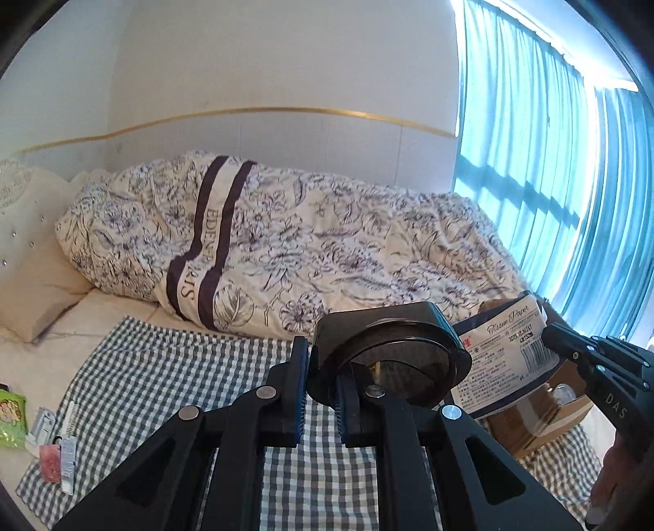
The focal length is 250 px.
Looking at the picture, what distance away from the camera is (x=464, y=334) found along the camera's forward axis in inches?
7.03

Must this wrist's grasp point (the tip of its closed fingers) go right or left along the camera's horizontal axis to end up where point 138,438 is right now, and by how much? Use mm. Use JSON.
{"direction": "left", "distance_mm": 281}

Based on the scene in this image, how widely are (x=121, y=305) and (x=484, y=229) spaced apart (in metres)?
1.20

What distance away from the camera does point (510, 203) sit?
123.4 centimetres

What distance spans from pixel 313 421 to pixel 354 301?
0.26 meters

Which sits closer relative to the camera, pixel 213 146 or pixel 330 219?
pixel 330 219

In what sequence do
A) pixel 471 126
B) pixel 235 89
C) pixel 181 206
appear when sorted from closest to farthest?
pixel 181 206, pixel 235 89, pixel 471 126

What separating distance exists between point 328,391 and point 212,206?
0.73m

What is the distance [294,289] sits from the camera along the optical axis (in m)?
0.56

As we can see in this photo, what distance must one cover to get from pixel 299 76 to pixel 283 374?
132.0 cm

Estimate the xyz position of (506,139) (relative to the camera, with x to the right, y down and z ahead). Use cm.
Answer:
(117.7, -87.2, 104.4)

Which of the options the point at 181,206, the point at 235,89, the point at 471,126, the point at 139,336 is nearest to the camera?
the point at 139,336

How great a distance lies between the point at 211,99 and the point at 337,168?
2.481 ft

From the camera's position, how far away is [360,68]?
891 millimetres

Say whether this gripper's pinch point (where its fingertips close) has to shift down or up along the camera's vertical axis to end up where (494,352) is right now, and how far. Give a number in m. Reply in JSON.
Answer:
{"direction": "down", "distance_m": 0.021}

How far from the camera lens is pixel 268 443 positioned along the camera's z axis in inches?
2.50

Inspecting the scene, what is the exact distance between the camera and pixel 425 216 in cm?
72.1

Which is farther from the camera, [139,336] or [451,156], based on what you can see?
[451,156]

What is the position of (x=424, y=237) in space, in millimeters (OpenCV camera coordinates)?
(315, -124, 682)

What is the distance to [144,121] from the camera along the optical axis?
3.167 ft

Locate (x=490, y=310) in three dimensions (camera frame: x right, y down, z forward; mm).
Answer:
(143, 25, 170)

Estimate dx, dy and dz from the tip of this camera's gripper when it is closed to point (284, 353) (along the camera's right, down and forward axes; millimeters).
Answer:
(-65, 112, 355)

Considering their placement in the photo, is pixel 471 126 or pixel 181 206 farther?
pixel 471 126

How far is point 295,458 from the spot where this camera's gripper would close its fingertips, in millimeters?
273

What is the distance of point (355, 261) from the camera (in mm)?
632

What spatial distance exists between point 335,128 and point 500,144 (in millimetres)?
1047

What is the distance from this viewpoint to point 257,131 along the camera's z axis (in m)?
1.05
